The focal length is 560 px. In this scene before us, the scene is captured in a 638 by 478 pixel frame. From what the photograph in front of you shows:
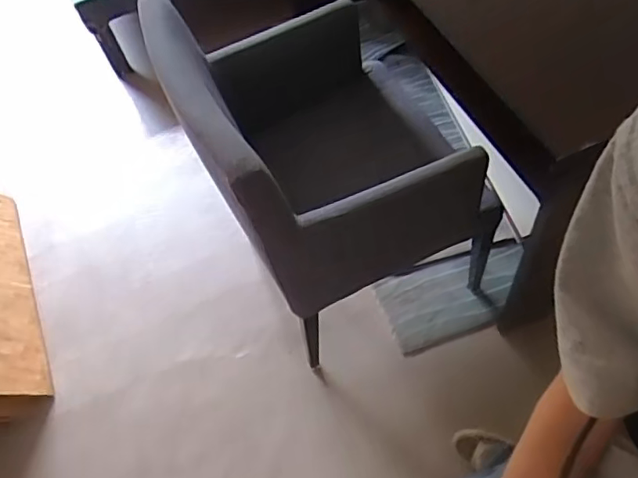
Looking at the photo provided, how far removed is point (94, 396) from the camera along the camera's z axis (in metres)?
1.442

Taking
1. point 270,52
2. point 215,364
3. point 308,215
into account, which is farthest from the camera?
point 215,364

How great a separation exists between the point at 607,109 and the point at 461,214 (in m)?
1.123

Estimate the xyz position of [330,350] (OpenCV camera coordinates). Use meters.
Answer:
(0.032, 0.298, 1.492)

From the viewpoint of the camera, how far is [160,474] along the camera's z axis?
4.425ft

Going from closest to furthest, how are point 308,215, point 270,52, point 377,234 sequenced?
point 308,215 < point 377,234 < point 270,52

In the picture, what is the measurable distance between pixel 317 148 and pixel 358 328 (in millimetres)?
519

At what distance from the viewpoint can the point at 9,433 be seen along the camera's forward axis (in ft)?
4.712

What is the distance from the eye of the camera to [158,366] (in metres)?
1.500

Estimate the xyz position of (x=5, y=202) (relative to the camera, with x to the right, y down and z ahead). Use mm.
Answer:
(-1036, -121, 1851)

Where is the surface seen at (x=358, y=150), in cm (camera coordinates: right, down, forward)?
(11.6, -26.1, 164.5)

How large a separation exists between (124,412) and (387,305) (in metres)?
0.743

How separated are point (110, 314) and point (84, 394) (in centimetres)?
29.1

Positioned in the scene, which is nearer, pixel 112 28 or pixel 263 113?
pixel 263 113

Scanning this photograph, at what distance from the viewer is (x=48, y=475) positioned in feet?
4.676

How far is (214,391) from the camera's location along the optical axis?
1.475m

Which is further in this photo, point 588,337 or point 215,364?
point 215,364

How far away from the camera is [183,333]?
1.544m

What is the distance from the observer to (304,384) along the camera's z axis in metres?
1.456

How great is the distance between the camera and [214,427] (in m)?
1.419

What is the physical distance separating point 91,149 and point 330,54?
3.082ft

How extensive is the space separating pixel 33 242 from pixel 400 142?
47.14 inches

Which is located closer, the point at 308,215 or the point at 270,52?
the point at 308,215
